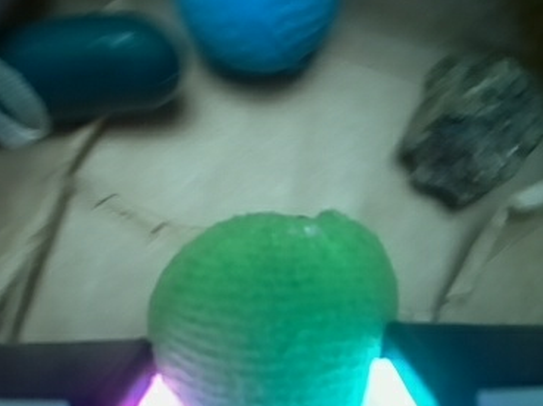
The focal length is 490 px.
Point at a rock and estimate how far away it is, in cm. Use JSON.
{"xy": [478, 122], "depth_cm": 11.6}
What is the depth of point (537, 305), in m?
0.131
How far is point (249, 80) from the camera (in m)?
0.140
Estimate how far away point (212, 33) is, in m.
0.114
